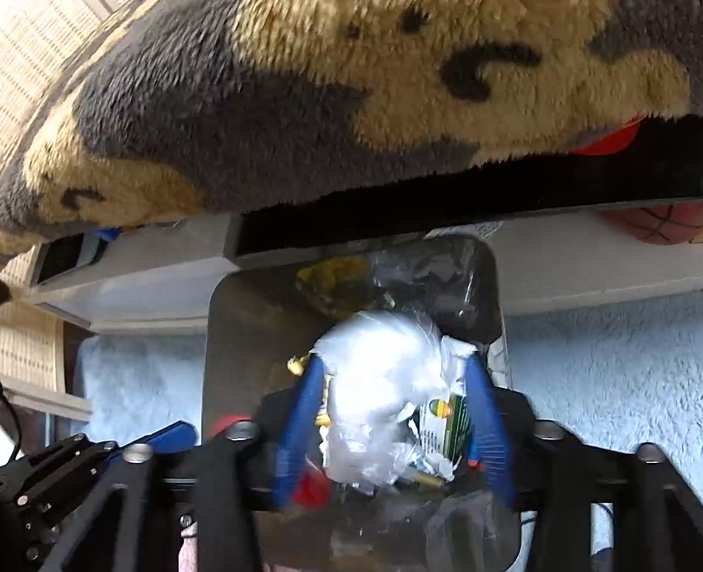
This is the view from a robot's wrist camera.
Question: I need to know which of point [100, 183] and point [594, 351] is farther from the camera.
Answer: Point [594, 351].

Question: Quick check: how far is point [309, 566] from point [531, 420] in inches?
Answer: About 6.5 inches, straight-line.

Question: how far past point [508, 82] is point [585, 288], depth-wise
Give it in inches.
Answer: 9.8 inches.

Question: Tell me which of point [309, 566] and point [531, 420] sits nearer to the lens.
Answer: Point [531, 420] is in front.

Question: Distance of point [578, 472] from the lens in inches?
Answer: Maybe 2.2 inches.

